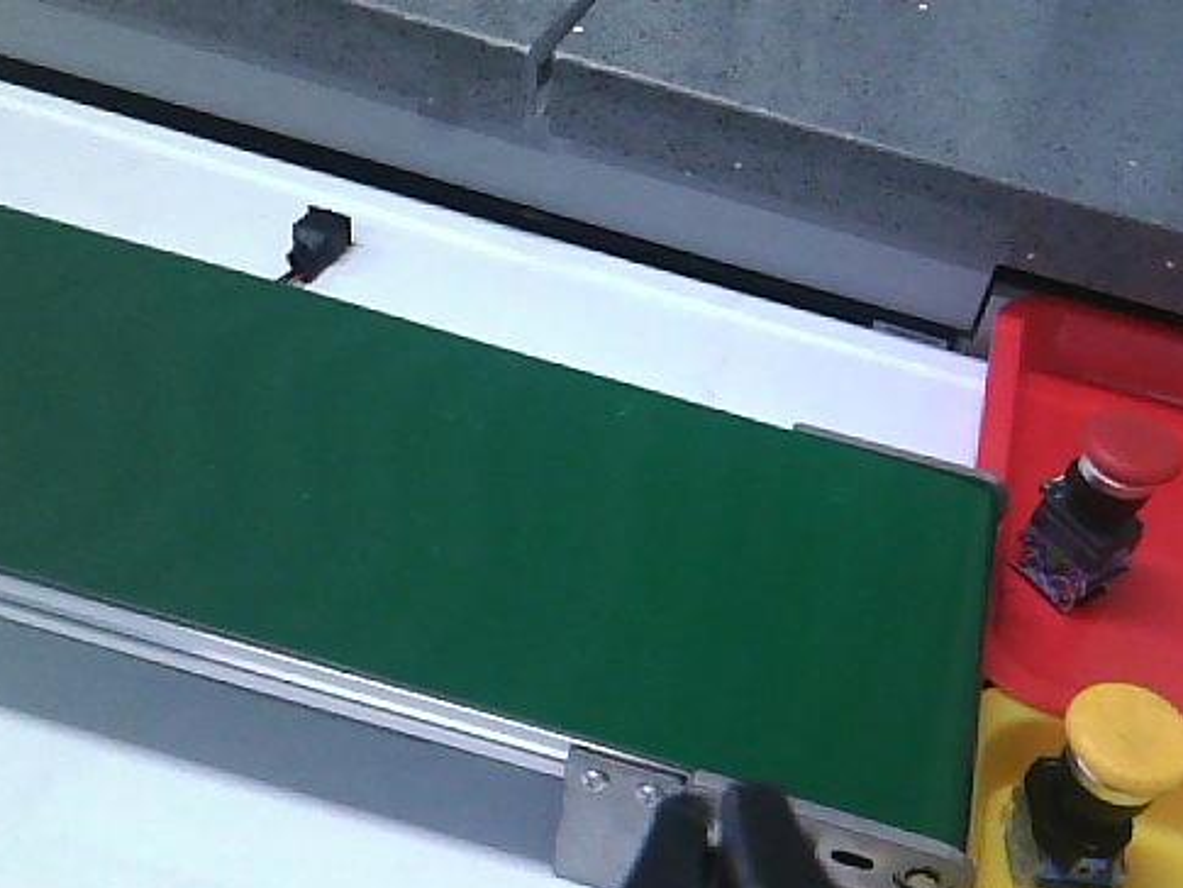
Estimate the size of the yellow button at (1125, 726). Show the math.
Real size ~ 3.6 cm
Endpoints: (1106, 685), (1158, 795)
Size in the image = sqrt((1158 - 1106)**2 + (795 - 685)**2) = 122 px
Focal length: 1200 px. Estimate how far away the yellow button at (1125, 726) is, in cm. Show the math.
Distance = focal length * real size / size in the image = 1200 * 3.6 / 122 = 35.4 cm
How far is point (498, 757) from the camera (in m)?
0.333
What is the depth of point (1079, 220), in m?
0.521
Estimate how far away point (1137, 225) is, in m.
0.516
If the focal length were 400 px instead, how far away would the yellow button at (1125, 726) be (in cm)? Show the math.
Distance = focal length * real size / size in the image = 400 * 3.6 / 122 = 11.8 cm
